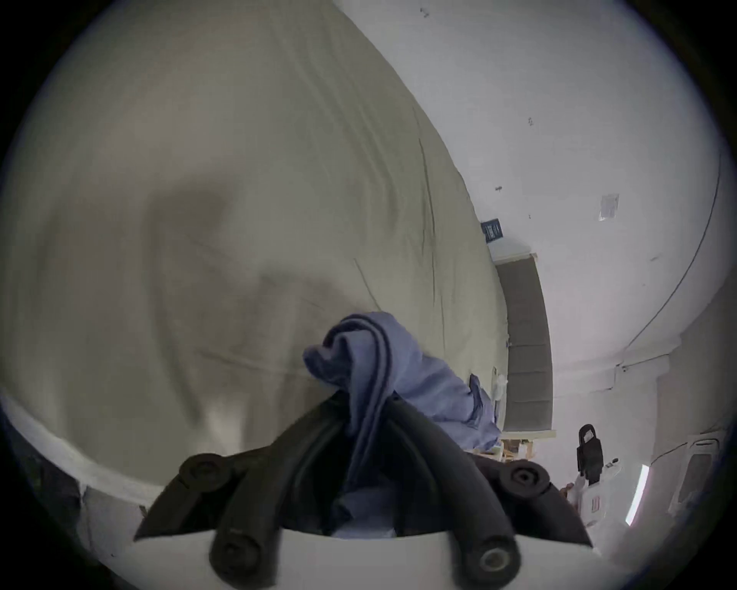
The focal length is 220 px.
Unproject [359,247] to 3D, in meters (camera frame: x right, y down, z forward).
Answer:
(-0.009, -0.047, 0.206)

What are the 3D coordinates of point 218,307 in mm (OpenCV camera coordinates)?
(-82, 6, 101)

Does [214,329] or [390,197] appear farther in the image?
[390,197]

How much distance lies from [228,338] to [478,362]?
2.041 feet

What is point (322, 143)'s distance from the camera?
0.580 feet

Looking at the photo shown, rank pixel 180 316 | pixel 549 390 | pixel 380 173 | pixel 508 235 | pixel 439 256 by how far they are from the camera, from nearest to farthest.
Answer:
1. pixel 180 316
2. pixel 380 173
3. pixel 439 256
4. pixel 549 390
5. pixel 508 235

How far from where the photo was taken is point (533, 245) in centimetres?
125.2

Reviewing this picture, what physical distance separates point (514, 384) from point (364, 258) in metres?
1.213

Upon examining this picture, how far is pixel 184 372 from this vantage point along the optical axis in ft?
0.259

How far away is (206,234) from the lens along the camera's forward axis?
3.83 inches

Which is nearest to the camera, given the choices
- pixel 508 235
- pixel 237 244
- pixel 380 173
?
pixel 237 244

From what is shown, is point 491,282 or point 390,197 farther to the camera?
point 491,282

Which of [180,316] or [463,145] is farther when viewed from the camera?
[463,145]

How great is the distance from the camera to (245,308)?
0.113 meters

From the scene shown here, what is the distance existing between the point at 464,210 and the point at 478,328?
0.459 metres

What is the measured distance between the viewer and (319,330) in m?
0.155

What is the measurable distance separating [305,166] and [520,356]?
1327mm

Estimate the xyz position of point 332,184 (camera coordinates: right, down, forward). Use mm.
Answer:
(-34, -105, 185)

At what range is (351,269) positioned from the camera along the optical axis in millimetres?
192

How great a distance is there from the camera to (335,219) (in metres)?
0.183

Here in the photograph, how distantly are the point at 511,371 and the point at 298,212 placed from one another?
1293 mm

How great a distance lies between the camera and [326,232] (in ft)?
0.566

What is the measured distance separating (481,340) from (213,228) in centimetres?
70.1
